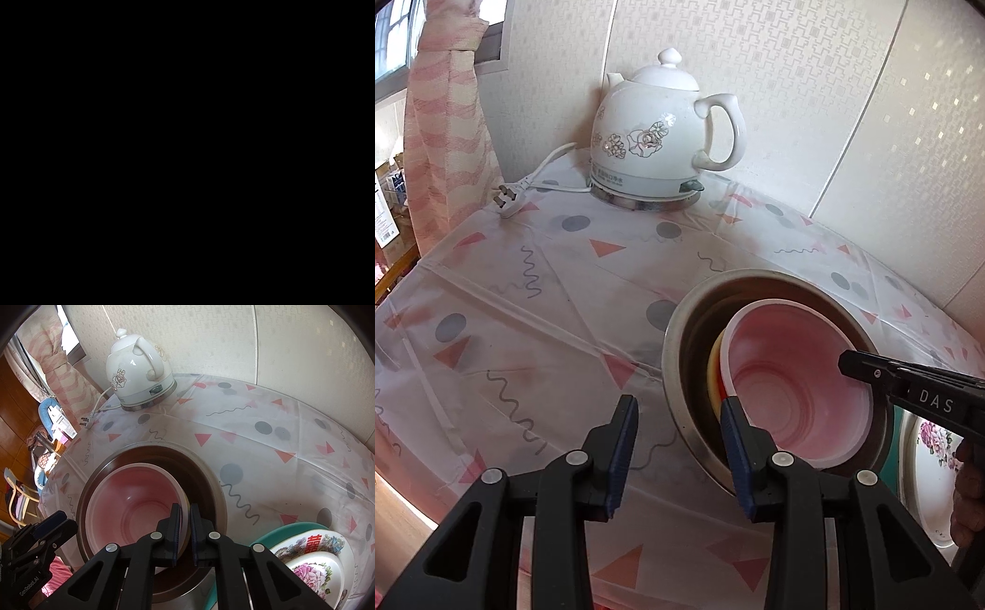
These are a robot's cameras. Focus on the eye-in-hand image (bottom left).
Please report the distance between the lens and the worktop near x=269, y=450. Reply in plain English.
The camera sees the worktop near x=269, y=450 at a depth of 0.183 m.
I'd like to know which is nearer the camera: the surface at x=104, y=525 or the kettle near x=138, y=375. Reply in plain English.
In the comparison between the surface at x=104, y=525 and the kettle near x=138, y=375, the closer to the camera is the surface at x=104, y=525.
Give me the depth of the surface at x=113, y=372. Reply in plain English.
Seen from the camera, the surface at x=113, y=372 lies at a depth of 0.220 m.
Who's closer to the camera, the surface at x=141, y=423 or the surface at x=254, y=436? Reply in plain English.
In the depth comparison of the surface at x=141, y=423 and the surface at x=254, y=436, the closer one is the surface at x=254, y=436.
